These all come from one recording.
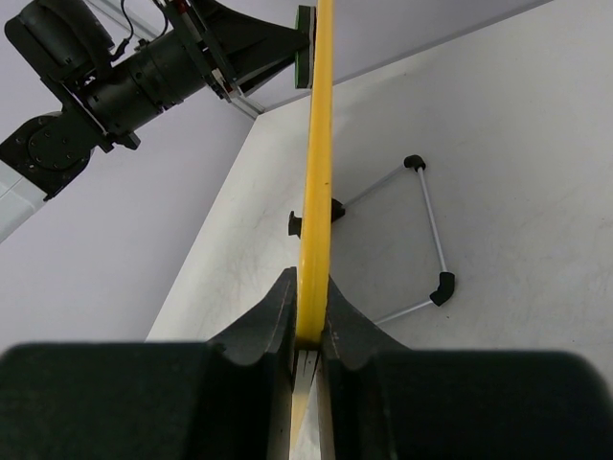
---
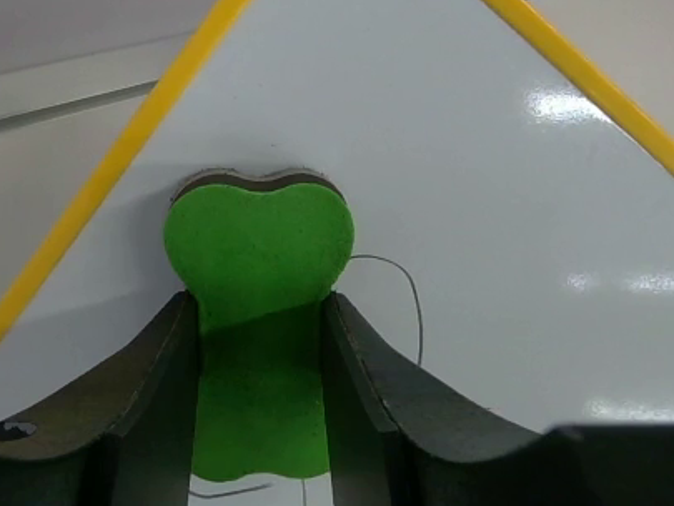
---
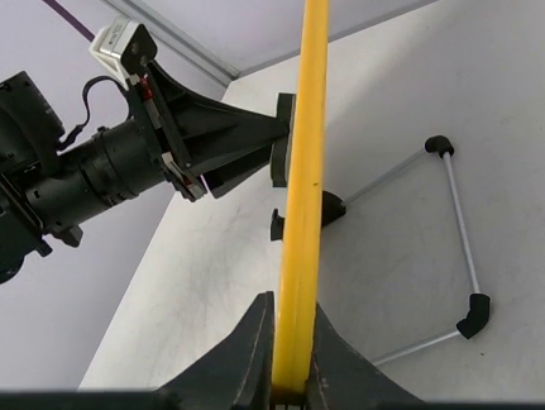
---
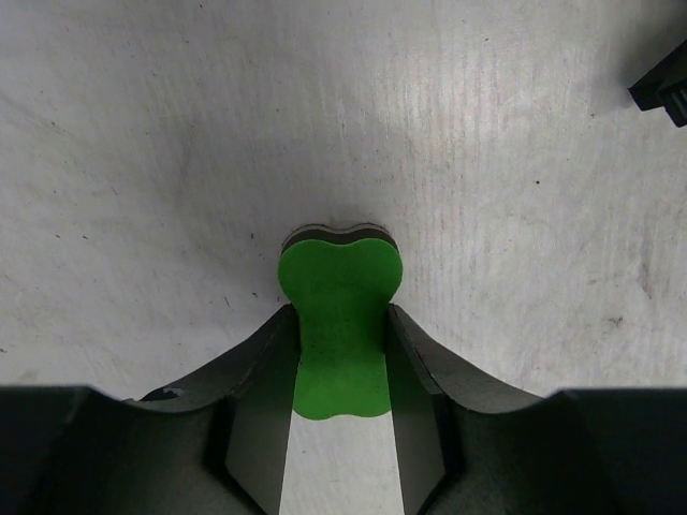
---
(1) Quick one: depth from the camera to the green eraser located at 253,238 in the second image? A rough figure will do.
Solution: 13 cm
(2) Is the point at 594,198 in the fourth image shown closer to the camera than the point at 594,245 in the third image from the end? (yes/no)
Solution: Yes
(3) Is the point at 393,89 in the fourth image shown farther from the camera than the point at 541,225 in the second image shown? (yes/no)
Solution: No
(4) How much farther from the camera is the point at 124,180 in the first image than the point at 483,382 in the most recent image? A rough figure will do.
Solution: 68 cm
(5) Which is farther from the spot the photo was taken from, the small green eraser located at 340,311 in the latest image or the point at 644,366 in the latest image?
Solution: The point at 644,366 in the latest image
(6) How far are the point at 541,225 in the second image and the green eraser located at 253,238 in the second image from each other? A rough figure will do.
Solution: 7 cm
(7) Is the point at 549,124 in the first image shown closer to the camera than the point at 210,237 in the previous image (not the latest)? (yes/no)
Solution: Yes
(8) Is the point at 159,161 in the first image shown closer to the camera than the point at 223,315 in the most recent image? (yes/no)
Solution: No
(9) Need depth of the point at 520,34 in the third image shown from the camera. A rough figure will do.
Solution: 35 cm
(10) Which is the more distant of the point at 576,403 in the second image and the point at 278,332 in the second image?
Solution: The point at 576,403 in the second image
